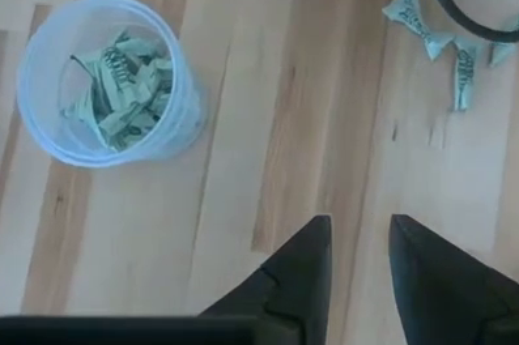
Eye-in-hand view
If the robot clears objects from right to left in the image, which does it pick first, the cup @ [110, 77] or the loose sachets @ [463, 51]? the loose sachets
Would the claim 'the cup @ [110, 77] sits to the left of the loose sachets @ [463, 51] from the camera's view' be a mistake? no
